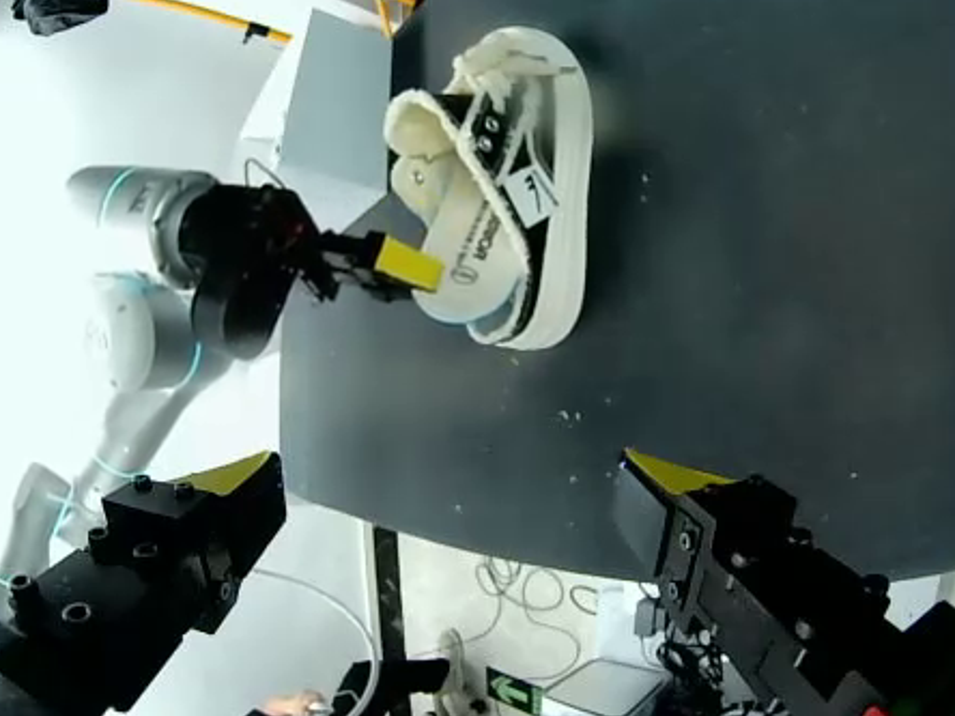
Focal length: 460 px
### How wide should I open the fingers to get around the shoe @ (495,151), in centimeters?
around 13.2 cm

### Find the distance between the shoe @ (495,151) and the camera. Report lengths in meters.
around 0.265 m

